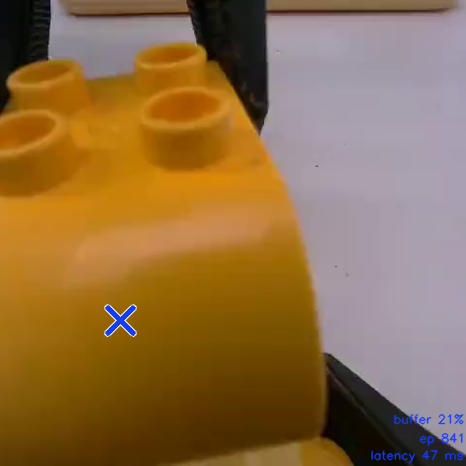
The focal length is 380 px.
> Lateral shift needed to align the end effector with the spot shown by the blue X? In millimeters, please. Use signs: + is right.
-8
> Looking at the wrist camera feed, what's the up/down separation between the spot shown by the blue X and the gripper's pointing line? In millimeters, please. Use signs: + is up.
49
